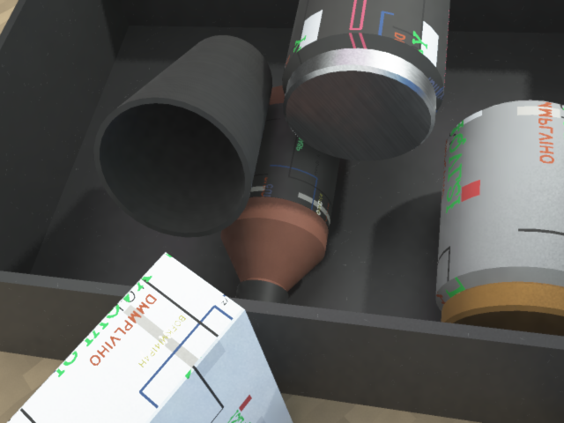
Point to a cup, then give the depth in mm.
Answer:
(182, 147), 396 mm

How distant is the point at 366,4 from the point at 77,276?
255mm

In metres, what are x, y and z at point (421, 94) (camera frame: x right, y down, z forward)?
(0.071, -0.059, 0.339)

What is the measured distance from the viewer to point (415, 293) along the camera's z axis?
1.333 feet

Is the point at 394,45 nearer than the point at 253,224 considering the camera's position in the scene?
Yes

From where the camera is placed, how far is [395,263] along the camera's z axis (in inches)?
16.46

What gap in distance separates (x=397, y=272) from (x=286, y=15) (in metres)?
0.235

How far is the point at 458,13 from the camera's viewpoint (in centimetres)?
50.0

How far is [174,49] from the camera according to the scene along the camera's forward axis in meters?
0.544

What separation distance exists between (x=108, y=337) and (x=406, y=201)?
264 millimetres

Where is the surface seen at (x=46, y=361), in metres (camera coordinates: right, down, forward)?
(-0.150, 0.095, 0.415)

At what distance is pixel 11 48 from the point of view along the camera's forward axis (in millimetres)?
406

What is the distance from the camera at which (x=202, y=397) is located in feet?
0.758

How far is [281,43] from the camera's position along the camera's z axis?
1.746ft

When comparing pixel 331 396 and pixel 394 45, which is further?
pixel 331 396

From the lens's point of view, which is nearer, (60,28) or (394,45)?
(394,45)

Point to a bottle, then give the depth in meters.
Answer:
(282,212), 0.374 meters

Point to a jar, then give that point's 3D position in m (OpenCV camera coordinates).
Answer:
(528,223), at (0.119, 0.006, 0.324)

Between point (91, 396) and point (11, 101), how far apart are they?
261mm

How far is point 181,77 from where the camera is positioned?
32.9cm
